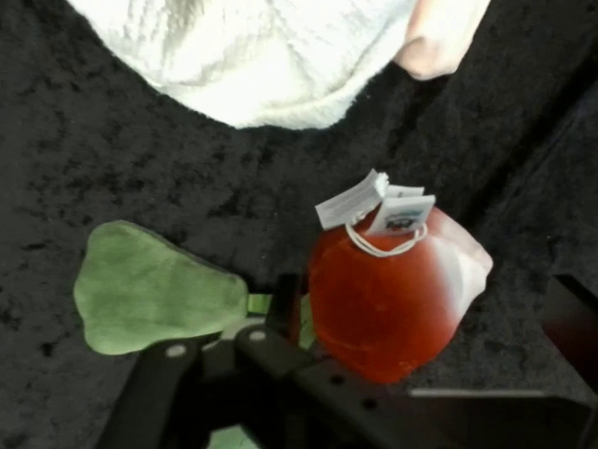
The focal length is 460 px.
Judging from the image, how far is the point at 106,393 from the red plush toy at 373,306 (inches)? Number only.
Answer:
6.7
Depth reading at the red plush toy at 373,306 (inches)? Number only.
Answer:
6.7
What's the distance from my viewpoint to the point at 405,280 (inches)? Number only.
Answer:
6.6
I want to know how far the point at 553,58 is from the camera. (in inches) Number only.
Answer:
8.3
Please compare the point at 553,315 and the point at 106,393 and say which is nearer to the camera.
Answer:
point at 553,315
